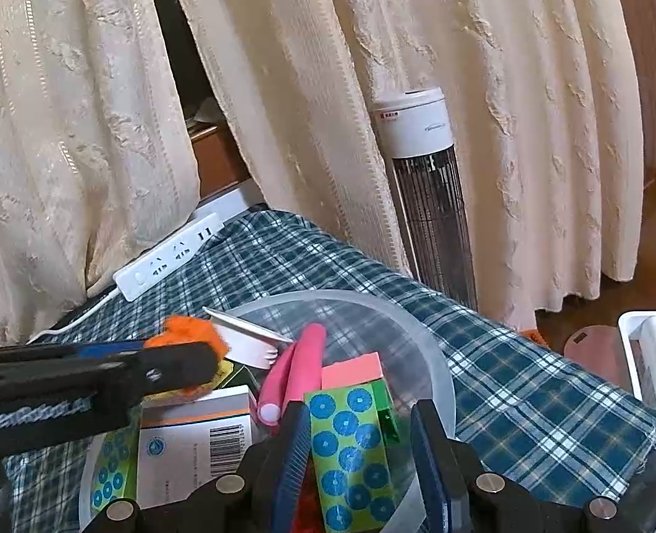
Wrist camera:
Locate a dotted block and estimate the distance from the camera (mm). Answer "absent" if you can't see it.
(351, 458), 133 millimetres
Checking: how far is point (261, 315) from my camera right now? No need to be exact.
274 millimetres
